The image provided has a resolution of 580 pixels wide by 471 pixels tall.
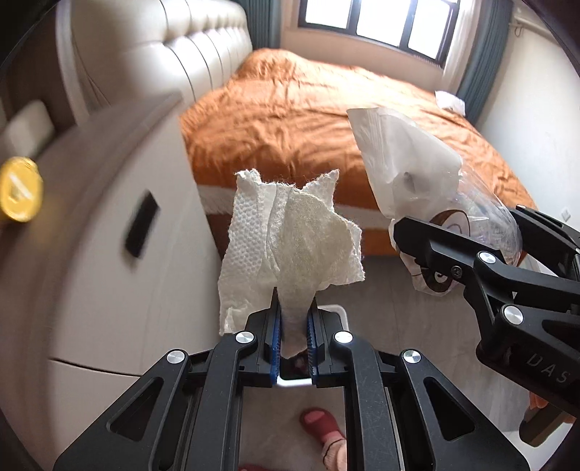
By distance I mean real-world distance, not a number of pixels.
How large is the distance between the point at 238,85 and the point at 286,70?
0.377 metres

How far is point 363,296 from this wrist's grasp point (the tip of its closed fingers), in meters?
0.863

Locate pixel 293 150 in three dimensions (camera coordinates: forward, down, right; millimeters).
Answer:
(584, -258, 7)

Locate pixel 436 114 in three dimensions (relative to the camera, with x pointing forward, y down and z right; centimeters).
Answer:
(106.6, -86.0, 96.6)

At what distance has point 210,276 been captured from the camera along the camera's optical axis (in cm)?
50.3

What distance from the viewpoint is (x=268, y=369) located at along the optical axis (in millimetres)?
67

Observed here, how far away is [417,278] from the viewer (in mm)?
107

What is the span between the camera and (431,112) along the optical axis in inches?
41.72

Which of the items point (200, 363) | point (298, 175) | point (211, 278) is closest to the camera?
point (200, 363)

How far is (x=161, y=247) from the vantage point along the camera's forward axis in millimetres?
258

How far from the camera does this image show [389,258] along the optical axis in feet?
3.356

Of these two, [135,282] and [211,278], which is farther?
[211,278]

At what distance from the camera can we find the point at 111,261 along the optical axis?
15.3 cm

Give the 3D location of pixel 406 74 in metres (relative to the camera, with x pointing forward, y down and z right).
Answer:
(1.549, -1.713, 1.176)

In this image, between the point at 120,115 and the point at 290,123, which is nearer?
the point at 120,115

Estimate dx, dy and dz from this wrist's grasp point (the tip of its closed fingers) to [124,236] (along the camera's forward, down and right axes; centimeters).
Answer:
(4.5, -4.2, -16.3)

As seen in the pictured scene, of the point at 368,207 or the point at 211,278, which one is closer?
the point at 211,278

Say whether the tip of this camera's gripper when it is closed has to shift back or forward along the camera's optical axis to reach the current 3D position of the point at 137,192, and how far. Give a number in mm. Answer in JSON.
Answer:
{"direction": "forward", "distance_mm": 59}

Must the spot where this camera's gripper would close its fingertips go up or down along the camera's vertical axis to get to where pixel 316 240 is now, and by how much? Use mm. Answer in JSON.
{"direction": "up", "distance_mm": 36}

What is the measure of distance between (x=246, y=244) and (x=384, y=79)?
2.022 m

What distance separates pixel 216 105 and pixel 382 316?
3.560 ft

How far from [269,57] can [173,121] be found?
1.373 meters

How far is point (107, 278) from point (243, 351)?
16.4 centimetres

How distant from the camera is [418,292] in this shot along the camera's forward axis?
93.3cm

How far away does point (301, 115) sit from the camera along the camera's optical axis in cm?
73.2

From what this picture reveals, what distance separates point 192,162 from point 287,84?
75.7cm

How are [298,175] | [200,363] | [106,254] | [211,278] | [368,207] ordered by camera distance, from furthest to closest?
[368,207]
[298,175]
[211,278]
[106,254]
[200,363]
